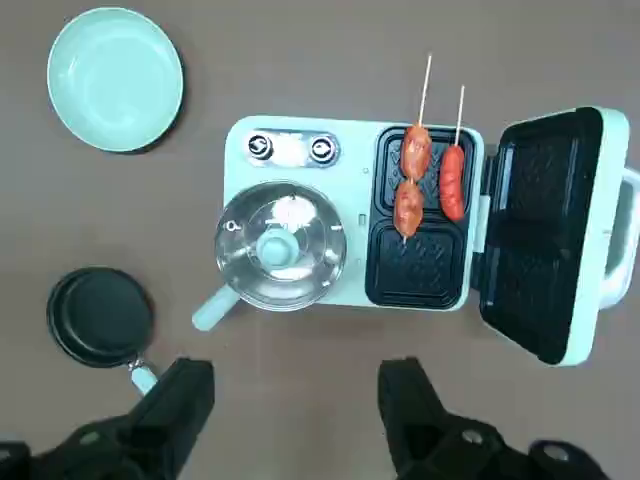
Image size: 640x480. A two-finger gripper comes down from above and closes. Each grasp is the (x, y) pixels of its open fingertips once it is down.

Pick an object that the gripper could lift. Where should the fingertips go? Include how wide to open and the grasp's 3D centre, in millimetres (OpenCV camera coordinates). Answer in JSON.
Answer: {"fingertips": [[296, 140], [352, 159]], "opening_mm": 80, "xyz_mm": [2, -128, 525]}

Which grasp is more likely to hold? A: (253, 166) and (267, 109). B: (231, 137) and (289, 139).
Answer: B

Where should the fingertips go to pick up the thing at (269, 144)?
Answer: [[237, 152], [285, 145]]

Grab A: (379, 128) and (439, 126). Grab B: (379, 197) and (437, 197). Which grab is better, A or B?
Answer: B

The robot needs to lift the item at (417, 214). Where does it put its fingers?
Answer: [[388, 193], [427, 193]]

